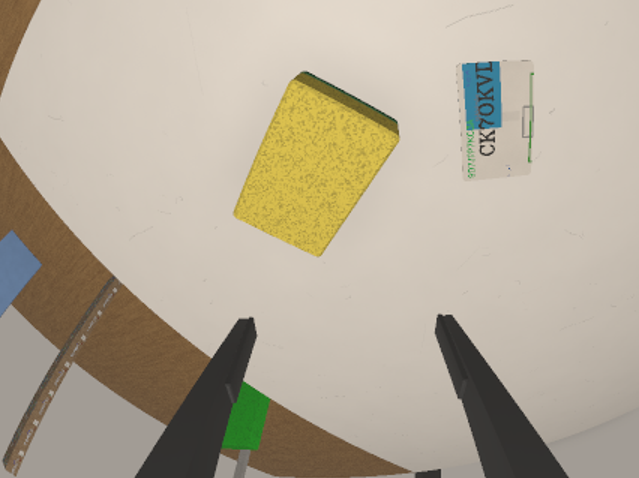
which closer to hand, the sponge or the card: the sponge
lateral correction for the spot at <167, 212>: left
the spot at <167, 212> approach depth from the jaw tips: 15.6 centimeters
